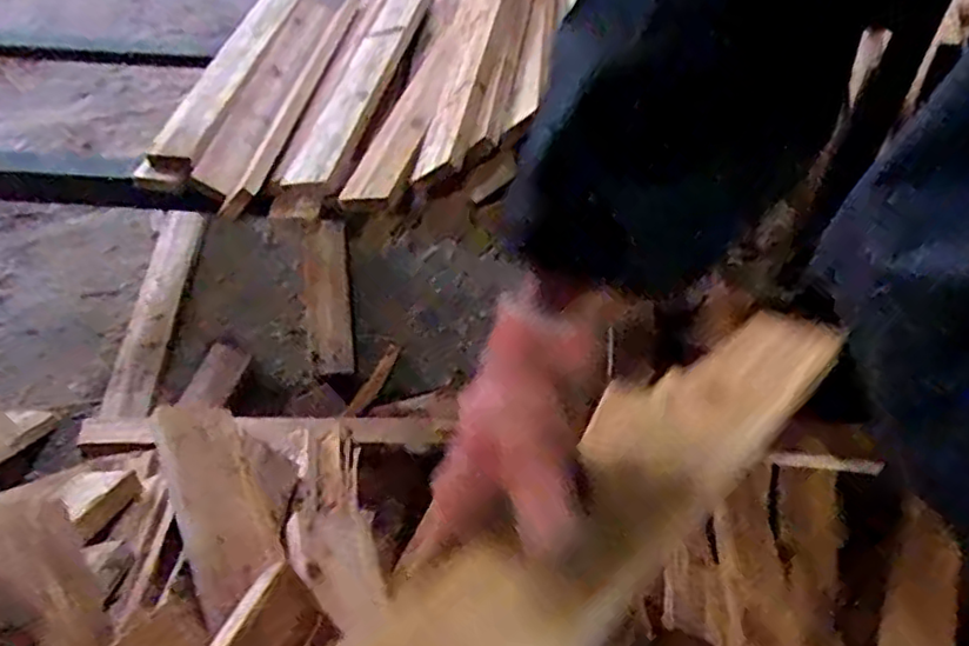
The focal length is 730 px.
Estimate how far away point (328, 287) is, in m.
1.042
